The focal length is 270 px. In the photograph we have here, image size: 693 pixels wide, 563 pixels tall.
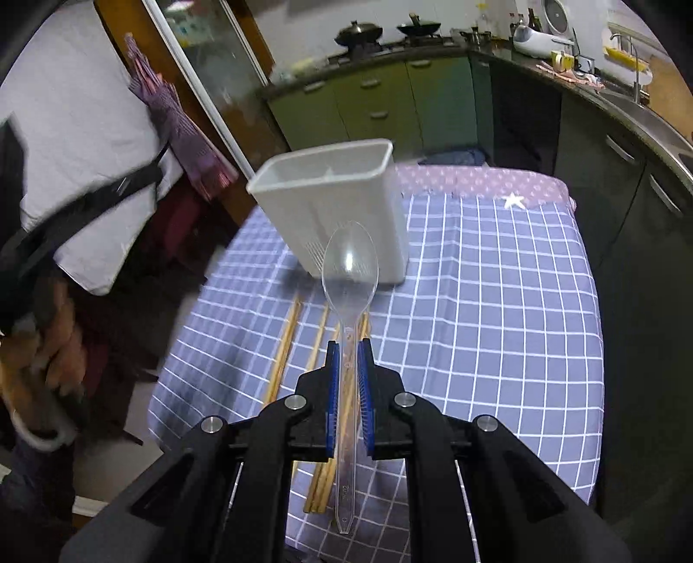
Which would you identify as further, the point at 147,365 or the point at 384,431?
the point at 147,365

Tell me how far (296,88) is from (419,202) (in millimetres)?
1440

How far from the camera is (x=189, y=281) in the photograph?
67.02 inches

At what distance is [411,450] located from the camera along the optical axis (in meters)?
0.061

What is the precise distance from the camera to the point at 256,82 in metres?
1.273

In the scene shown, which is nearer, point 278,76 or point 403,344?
point 403,344

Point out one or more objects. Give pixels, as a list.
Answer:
- clear plastic spoon [350, 269]

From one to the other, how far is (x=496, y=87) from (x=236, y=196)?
4.966 ft

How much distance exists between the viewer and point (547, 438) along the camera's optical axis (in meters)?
0.166

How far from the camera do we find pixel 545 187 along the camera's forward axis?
330mm

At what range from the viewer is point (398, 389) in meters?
0.086

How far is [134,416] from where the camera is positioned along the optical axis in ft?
3.780

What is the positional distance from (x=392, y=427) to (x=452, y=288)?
0.252 meters

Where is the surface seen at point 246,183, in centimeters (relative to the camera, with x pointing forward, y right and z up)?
(127.7, -52.2, 54.3)

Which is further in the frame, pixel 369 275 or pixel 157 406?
pixel 157 406

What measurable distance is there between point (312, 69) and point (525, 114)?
4.325 ft

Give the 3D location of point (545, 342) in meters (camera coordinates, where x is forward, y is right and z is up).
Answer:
(0.218, 0.211, -0.059)

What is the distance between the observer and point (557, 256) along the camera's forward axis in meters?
0.263
